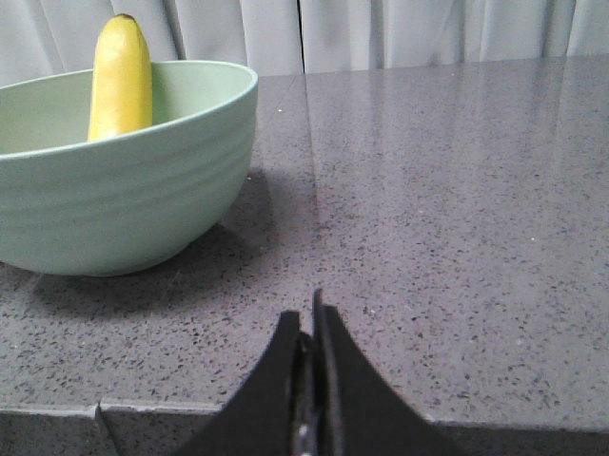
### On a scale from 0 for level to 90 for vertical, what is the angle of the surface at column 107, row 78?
46 deg.

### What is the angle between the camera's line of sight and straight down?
60 deg.

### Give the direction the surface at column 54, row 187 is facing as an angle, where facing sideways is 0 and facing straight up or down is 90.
14 deg.

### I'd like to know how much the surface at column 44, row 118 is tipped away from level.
71 deg.

